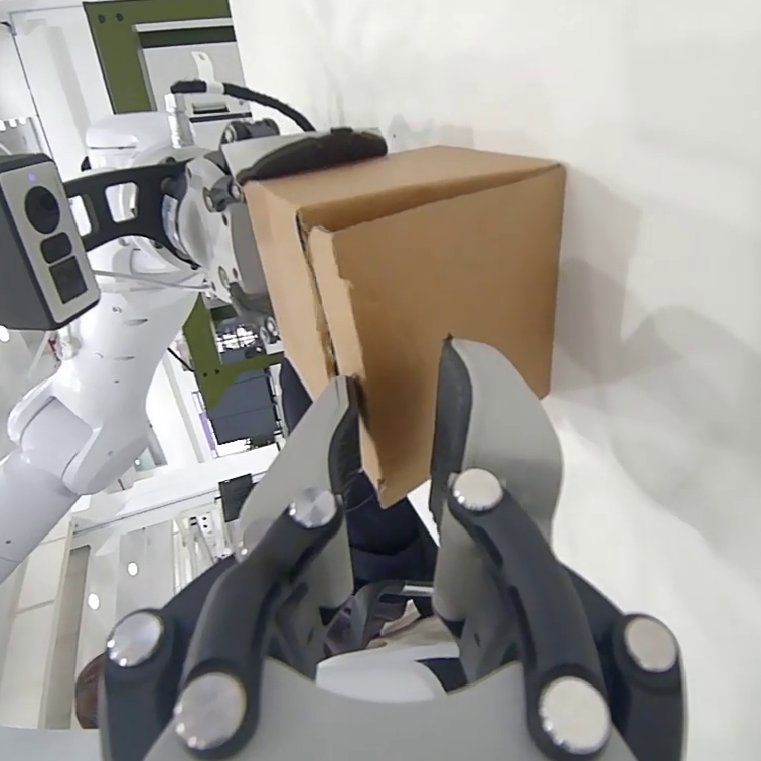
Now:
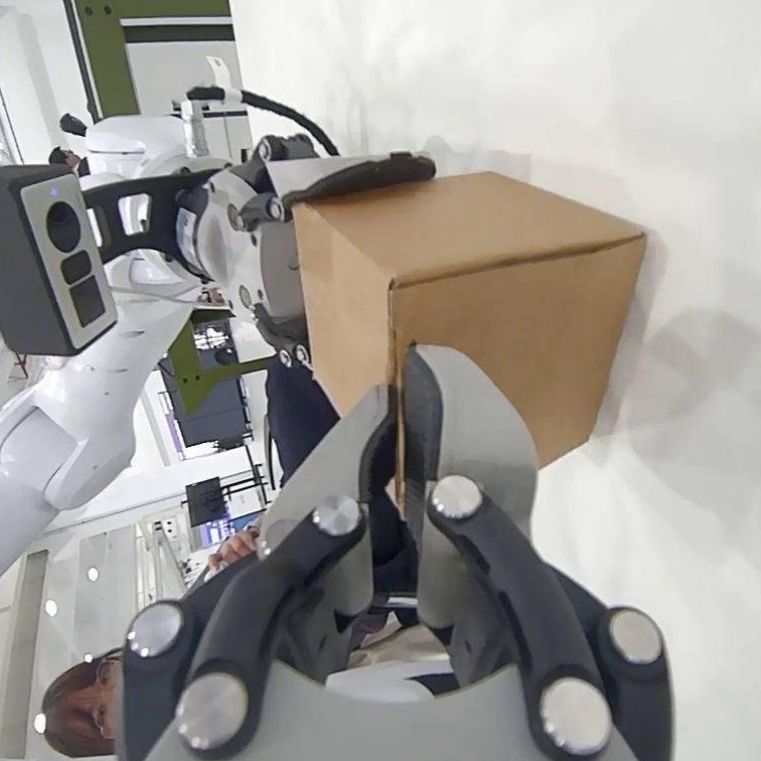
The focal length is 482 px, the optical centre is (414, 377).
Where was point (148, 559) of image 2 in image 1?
[185, 554]
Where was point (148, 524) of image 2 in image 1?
[184, 520]
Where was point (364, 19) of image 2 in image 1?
[334, 7]
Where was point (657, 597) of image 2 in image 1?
[610, 564]
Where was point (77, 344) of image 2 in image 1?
[58, 319]
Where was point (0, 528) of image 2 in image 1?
[22, 513]
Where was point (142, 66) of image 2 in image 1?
[157, 71]
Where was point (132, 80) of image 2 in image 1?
[147, 84]
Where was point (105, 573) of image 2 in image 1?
[144, 568]
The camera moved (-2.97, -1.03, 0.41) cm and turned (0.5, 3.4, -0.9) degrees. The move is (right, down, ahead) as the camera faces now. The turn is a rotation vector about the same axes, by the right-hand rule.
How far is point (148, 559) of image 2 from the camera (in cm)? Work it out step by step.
In image 1: (185, 554)
Lens distortion: small
Without the rotation = (185, 554) rotated by (-0.5, -3.4, 0.9) degrees = (145, 560)
Shift in x = 145 - 148 = -3 px, too small to triangulate
Estimated depth ≈ 601.9 cm
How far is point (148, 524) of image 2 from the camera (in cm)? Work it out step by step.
In image 1: (184, 520)
Lens distortion: small
Without the rotation = (184, 520) rotated by (-0.5, -3.4, 0.9) degrees = (145, 525)
Shift in x = 145 - 148 = -3 px, too small to triangulate
Estimated depth ≈ 625.6 cm
